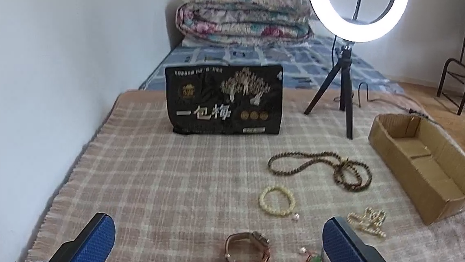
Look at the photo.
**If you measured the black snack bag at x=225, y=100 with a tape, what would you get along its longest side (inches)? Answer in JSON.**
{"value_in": 9}

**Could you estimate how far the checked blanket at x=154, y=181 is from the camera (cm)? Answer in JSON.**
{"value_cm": 42}

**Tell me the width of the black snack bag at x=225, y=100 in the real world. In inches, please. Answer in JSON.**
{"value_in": 6}

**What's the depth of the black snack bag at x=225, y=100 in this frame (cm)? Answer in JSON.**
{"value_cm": 51}

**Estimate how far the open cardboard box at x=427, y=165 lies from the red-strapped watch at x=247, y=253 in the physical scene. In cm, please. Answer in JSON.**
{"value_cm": 44}

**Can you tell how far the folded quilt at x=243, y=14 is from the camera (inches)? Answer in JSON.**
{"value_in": 45}

